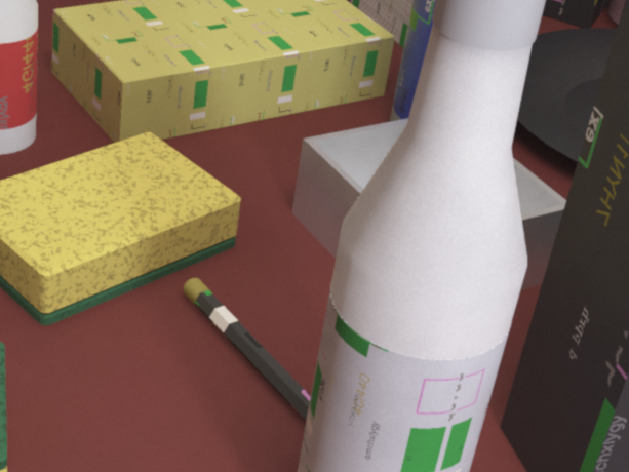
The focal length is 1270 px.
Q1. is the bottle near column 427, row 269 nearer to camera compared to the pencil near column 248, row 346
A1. yes

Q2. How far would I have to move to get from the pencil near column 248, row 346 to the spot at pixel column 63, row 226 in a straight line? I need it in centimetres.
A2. 10.1

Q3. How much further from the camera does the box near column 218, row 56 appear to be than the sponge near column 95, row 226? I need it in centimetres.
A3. 12.9

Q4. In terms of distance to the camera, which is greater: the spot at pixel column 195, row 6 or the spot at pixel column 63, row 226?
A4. spot at pixel column 195, row 6

